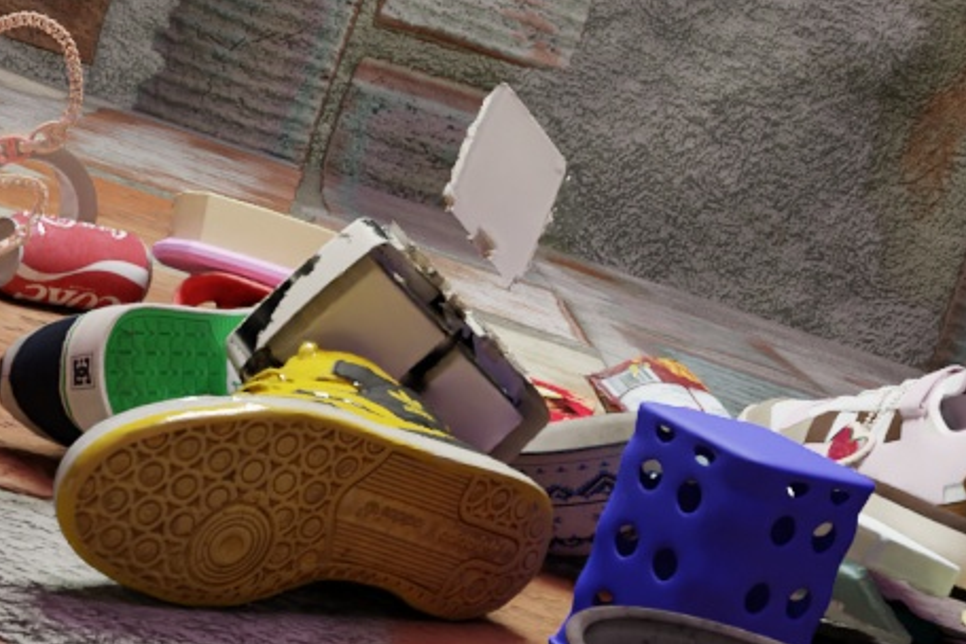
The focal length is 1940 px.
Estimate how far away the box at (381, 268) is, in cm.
91.0
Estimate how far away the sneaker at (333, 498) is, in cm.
78.4
